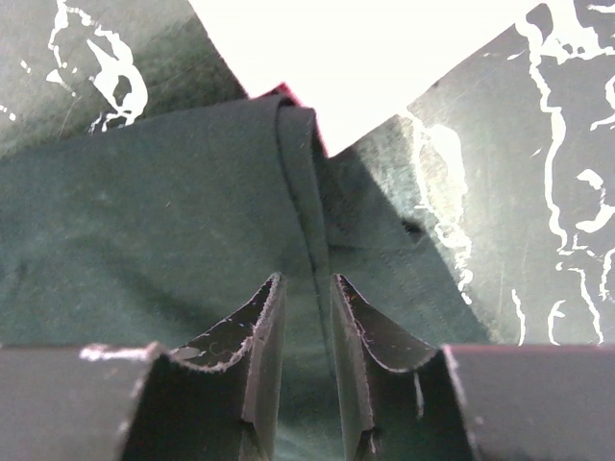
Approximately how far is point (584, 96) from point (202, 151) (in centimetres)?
14.7

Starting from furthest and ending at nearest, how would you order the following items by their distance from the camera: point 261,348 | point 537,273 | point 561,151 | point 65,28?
point 537,273 > point 561,151 > point 65,28 > point 261,348

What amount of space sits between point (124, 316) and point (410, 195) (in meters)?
0.131

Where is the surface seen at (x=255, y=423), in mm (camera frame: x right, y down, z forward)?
(-11, 38, 76)

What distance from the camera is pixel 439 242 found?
164mm

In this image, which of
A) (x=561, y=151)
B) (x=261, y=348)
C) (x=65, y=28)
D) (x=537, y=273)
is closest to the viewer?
(x=261, y=348)

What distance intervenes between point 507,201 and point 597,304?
3.05 inches

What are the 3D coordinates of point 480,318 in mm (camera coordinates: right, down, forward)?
(82, 40, 180)

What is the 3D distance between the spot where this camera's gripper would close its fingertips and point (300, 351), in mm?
44

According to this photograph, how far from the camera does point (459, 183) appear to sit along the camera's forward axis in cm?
15.5

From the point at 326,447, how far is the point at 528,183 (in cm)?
15.6

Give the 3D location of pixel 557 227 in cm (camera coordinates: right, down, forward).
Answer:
(10.9, -0.3, 16.5)

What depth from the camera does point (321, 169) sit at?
0.142 metres

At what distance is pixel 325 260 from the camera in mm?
152

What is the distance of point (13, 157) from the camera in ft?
0.450

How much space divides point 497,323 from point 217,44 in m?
0.171

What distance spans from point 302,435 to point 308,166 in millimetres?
134

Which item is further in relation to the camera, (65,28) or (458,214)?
(458,214)

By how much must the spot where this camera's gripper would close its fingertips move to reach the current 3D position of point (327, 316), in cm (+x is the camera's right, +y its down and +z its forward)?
(0.9, 1.7, 1.7)

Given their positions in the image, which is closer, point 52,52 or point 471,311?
point 52,52

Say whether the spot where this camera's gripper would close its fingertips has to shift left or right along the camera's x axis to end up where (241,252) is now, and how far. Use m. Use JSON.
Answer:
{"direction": "left", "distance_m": 0.026}

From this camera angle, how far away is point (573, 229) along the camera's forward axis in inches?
6.53

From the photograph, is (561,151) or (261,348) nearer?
(261,348)

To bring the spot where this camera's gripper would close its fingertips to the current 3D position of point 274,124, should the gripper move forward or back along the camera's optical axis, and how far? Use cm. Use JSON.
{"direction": "back", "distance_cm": 2.9}

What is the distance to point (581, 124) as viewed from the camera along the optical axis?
14.9 cm

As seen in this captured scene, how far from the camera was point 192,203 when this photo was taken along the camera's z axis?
0.444 feet

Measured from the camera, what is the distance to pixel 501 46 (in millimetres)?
137
